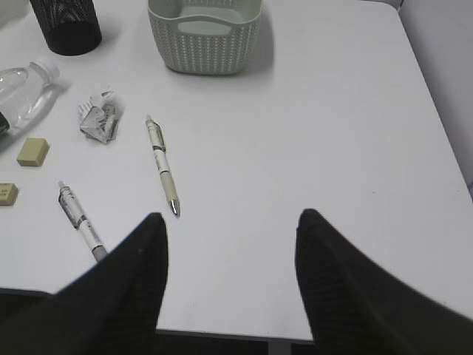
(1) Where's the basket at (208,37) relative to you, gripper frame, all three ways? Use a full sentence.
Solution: In the end effector's own frame, reaching the basket takes a move of 2.5 centimetres to the left, 3.0 centimetres up and 37.3 centimetres forward.
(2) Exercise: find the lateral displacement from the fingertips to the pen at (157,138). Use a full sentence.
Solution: The lateral move that lines the hand up with the pen at (157,138) is 8.6 centimetres to the left.
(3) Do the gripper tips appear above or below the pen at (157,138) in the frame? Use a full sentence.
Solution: The gripper tips appear below the pen at (157,138) in the frame.
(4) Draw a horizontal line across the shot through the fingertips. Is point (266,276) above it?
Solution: No.
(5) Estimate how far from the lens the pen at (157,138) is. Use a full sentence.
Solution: The pen at (157,138) lies at roughly 42.9 centimetres from the camera.
